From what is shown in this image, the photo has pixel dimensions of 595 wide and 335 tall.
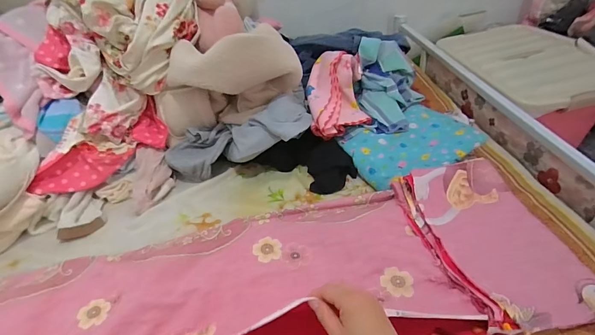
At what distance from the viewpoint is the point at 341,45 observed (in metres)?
1.004

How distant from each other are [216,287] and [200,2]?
0.817 m

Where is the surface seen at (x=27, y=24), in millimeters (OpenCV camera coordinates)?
(-691, -367, 870)

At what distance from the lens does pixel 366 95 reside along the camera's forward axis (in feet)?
3.039

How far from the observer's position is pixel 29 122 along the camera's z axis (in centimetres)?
78.4

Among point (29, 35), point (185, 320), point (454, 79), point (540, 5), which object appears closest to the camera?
point (185, 320)

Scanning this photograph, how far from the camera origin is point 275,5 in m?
1.536

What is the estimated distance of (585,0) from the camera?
1.409 meters

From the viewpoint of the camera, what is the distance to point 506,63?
126.4 cm

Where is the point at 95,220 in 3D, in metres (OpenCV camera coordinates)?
(-0.443, 0.116, 0.743)

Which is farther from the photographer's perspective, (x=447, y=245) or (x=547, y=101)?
(x=547, y=101)

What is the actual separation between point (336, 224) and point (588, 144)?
1269 mm

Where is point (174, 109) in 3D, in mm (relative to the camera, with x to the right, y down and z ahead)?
(-304, -144, 840)

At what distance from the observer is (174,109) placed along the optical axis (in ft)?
2.756

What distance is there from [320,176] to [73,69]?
62.3 centimetres

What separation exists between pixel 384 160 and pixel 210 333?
0.493 metres

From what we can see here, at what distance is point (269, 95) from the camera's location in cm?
85.5

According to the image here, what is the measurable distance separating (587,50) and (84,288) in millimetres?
1704

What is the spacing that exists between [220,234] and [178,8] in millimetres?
520

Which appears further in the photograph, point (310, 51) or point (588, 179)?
point (310, 51)

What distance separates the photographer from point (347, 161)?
2.650 ft

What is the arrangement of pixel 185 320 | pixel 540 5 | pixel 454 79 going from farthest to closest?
1. pixel 540 5
2. pixel 454 79
3. pixel 185 320
